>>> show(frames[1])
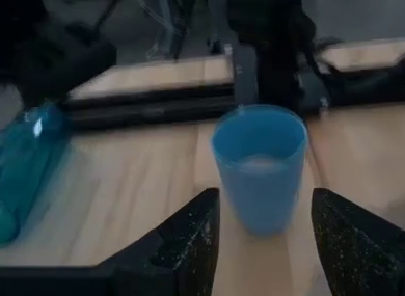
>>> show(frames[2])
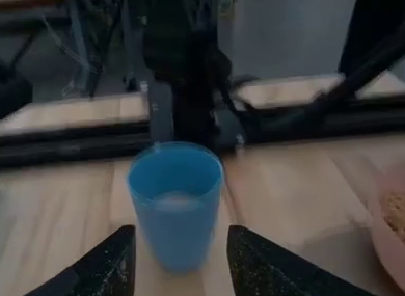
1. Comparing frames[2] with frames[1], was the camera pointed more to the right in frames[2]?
yes
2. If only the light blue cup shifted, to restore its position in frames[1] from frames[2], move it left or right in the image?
right
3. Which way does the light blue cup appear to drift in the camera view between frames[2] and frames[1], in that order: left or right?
right
